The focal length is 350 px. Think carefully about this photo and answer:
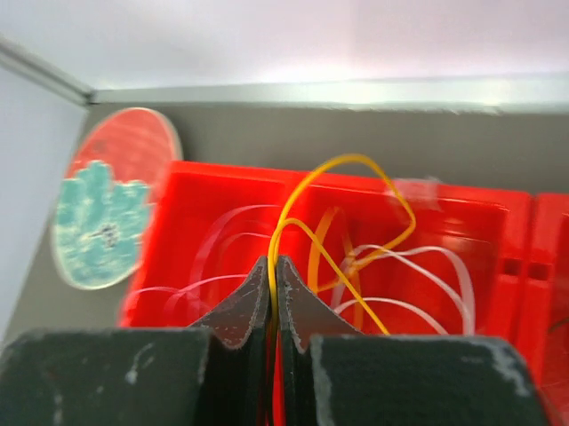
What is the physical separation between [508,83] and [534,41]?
34mm

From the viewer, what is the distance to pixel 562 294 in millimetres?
197

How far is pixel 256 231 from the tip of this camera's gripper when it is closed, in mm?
162

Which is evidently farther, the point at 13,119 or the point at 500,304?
the point at 13,119

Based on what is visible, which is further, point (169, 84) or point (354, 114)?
point (169, 84)

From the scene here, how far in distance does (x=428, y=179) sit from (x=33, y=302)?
51.6cm

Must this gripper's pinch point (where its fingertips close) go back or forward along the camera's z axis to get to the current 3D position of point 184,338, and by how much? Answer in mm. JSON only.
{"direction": "back", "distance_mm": 116}

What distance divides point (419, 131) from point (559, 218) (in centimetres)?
14.1

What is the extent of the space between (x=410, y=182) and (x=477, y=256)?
79 mm

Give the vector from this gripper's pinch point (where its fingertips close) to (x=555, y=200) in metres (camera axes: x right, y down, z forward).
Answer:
(0.121, -0.027, 0.000)

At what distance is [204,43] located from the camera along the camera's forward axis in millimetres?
341

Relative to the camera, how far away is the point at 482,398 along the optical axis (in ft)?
0.10

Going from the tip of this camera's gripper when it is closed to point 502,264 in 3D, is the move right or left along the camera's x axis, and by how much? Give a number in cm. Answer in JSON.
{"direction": "right", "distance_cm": 10.1}

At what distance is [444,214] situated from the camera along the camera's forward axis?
179 millimetres

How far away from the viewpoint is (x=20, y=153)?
0.52 meters

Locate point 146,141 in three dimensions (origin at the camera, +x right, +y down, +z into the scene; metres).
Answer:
(-0.163, -0.088, 0.410)

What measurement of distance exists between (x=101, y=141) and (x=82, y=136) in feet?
0.38

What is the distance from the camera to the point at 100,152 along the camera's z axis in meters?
0.45

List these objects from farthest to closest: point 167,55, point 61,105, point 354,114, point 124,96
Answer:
point 61,105, point 124,96, point 167,55, point 354,114

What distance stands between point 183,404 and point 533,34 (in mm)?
285

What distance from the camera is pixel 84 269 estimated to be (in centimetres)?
39.6

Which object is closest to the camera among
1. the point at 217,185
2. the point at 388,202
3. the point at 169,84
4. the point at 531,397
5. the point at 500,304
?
the point at 531,397

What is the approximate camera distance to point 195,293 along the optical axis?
0.30 metres

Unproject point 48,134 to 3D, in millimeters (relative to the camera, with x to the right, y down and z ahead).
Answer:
(-377, -130, 550)

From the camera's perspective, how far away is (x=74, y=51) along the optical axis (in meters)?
0.45

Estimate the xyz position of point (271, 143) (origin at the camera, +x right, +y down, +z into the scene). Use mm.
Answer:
(-12, -71, 339)

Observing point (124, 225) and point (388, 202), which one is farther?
point (124, 225)
